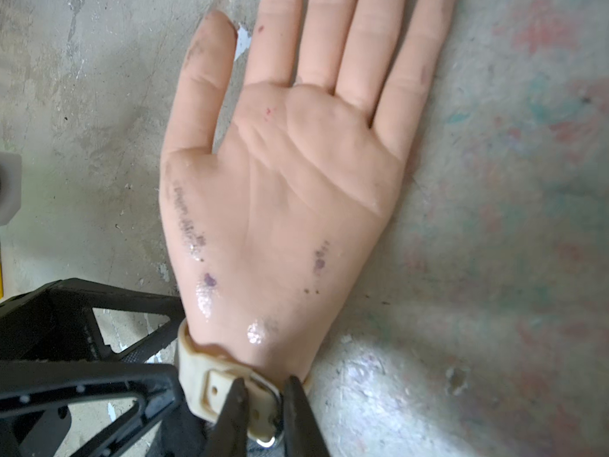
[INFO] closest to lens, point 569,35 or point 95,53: point 569,35
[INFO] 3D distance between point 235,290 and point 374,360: 64 millimetres
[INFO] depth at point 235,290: 95 millimetres
